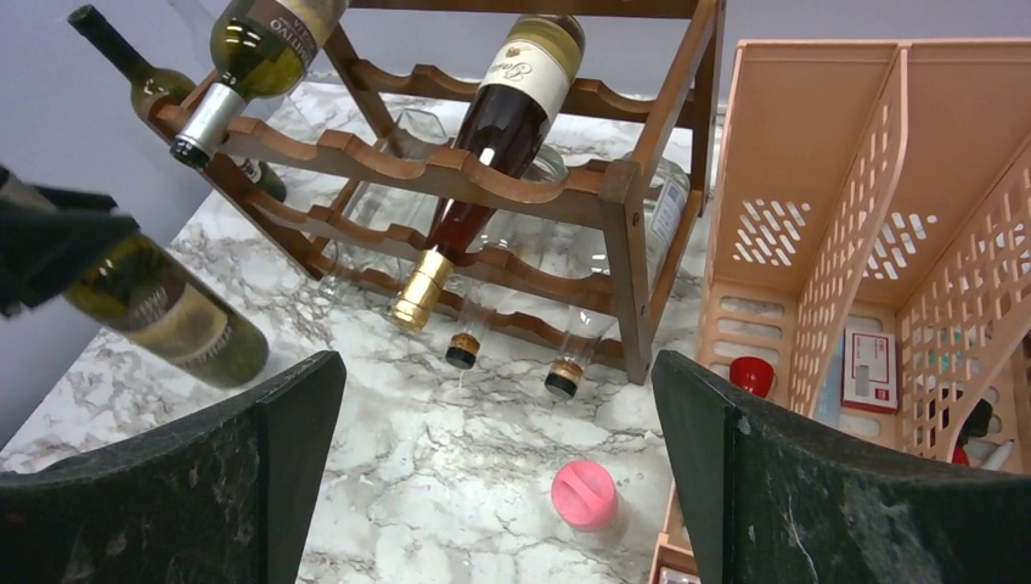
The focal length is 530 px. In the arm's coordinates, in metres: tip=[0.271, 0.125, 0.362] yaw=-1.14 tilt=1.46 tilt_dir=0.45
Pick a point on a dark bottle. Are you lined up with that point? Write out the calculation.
Dark bottle: pixel (531, 73)
Going straight down, the gripper lands at: (593, 514)
Gap right in the image: about -0.015 m
Gap up in the image: about 0.347 m
Image right, in the arm's axes = (cos(yaw), sin(yaw)) = (cos(-1.14), sin(-1.14)) = (0.418, -0.909)
Image up, in the arm's axes = (-sin(yaw), cos(yaw)) = (0.909, 0.418)
Move = gap right * image right + gap up * image up = -0.015 * (0.418, -0.909) + 0.347 * (0.909, 0.418) = (0.309, 0.159) m
Goal = tip + move = (0.271, 0.125) + (0.309, 0.159) = (0.580, 0.284) m
Distance to move = sqrt(0.309^2 + 0.159^2) = 0.348 m
Lined up (within 0.02 m)? 0.348 >= 0.02, so no
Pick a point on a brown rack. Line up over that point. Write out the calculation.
Brown rack: pixel (596, 200)
Going straight down, the gripper lands at: (593, 514)
Gap right in the image: about 0.029 m
Gap up in the image: about 0.137 m
Image right, in the arm's axes = (cos(yaw), sin(yaw)) = (cos(-1.14), sin(-1.14)) = (0.418, -0.909)
Image up, in the arm's axes = (-sin(yaw), cos(yaw)) = (0.909, 0.418)
Move = gap right * image right + gap up * image up = 0.029 * (0.418, -0.909) + 0.137 * (0.909, 0.418) = (0.137, 0.031) m
Goal = tip + move = (0.271, 0.125) + (0.137, 0.031) = (0.408, 0.156) m
Distance to move = sqrt(0.137^2 + 0.031^2) = 0.140 m
Lined up before moving (within 0.02 m)? 0.140 >= 0.02, so no
